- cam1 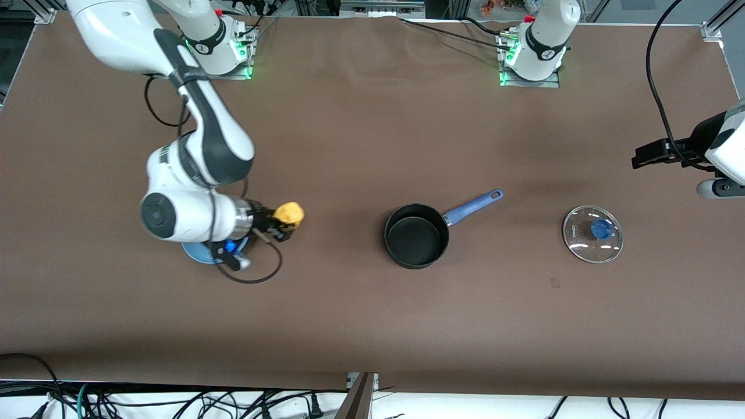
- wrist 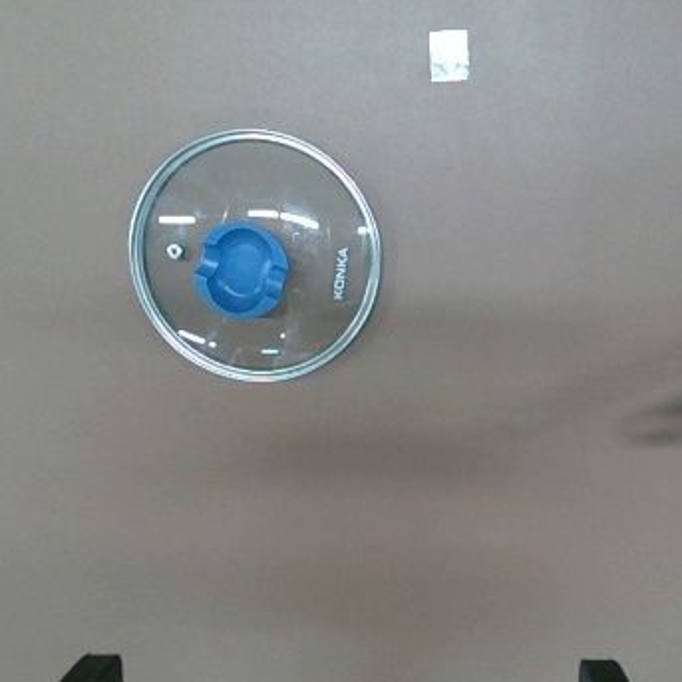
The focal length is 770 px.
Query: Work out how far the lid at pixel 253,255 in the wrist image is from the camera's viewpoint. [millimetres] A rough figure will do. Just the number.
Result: 482
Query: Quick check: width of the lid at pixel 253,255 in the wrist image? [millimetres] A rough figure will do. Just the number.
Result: 168
